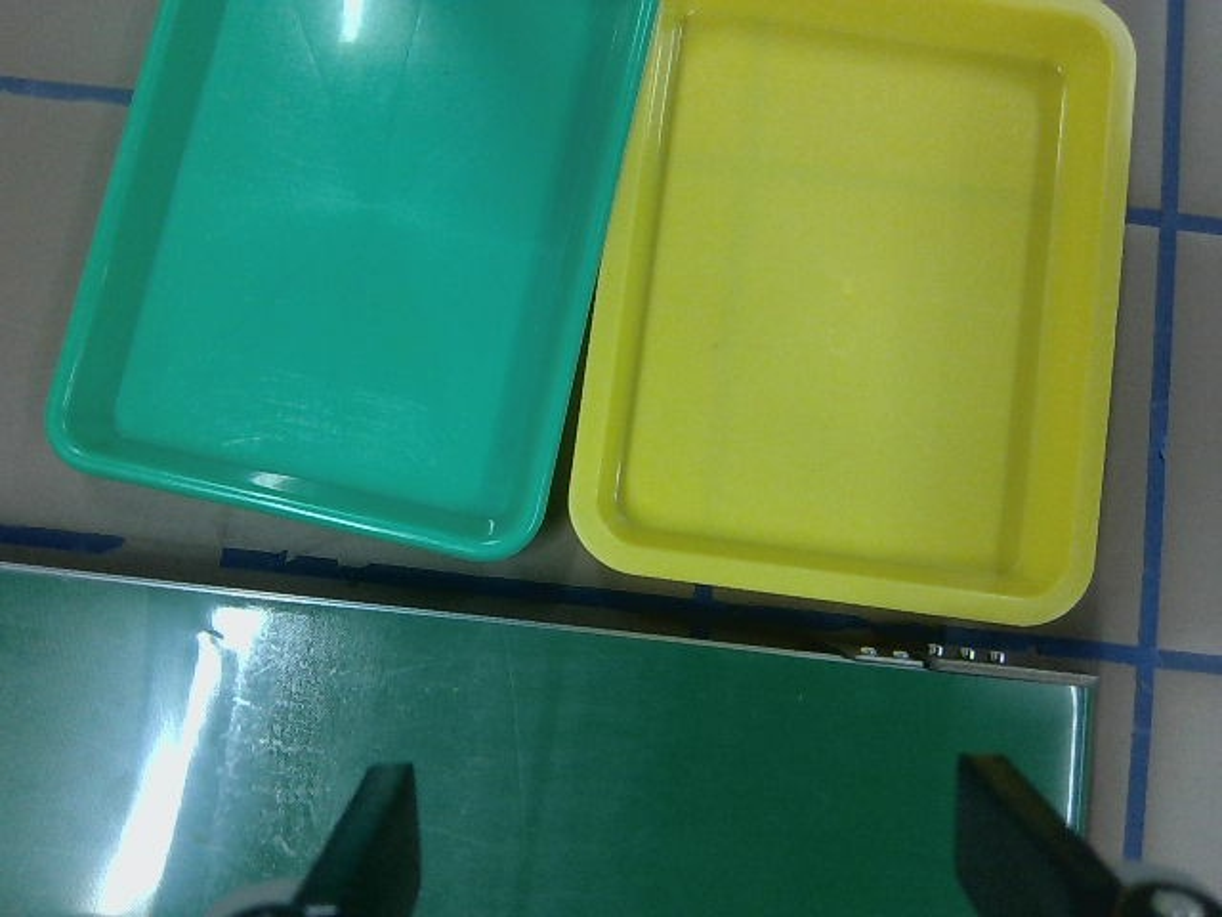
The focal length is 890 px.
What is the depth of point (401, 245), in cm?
46.5
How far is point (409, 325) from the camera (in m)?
0.46
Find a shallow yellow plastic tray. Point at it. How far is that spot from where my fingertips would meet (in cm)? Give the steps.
Where the fingertips would meet: pixel (680, 778), depth: about 16.0 cm
Shallow yellow plastic tray: pixel (850, 367), depth: about 46.8 cm
Forward = object depth - fingertip depth = 46.8 - 16.0 = 30.8 cm
Right of the fingertips: about 11.2 cm
Down from the fingertips: about -10.5 cm
Distance = sqrt(forward^2 + right^2 + down^2) = sqrt(30.8^2 + 11.2^2 + (-10.5)^2) = 34.4 cm
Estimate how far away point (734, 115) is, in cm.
47.6
